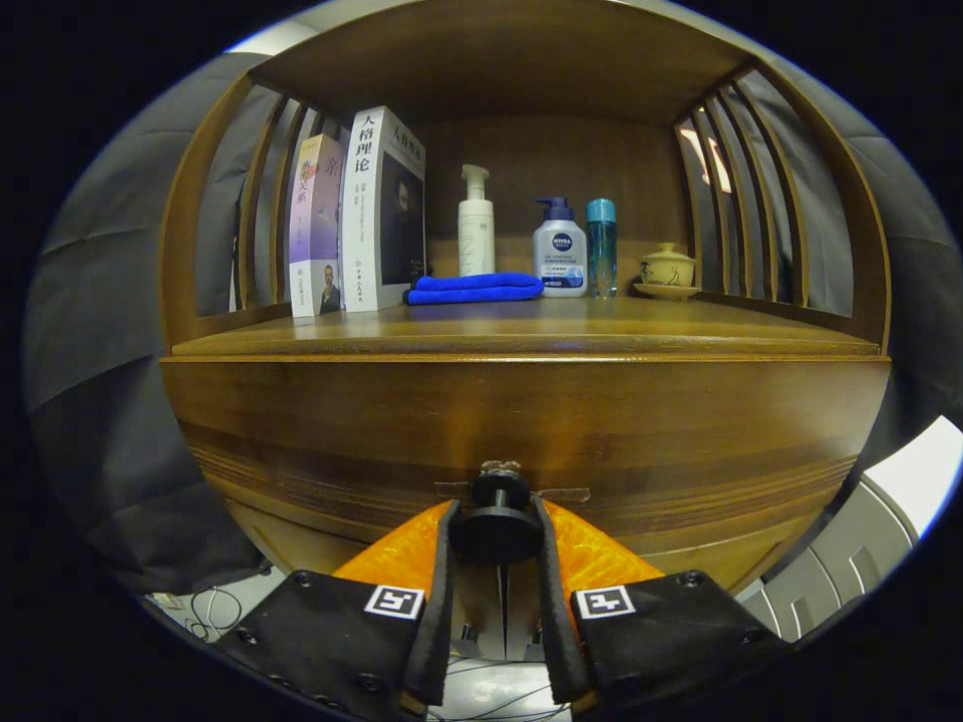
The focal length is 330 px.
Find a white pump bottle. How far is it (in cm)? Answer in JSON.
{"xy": [475, 209], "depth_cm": 34.0}
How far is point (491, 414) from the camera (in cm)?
14.0
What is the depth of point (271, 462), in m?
0.167
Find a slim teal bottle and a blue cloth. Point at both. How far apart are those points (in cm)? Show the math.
Slim teal bottle: pixel (600, 212), depth ≈ 33.1 cm
Blue cloth: pixel (493, 287), depth ≈ 31.6 cm
Offset in the image plane ≈ 17.2 cm
Depth offset = 33.1 − 31.6 = 1.5 cm
Straight-line distance = √(offset in the image plane² + depth offset²) = √(17.2² + 1.5²) = 17.3 cm
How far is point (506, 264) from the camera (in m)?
0.460
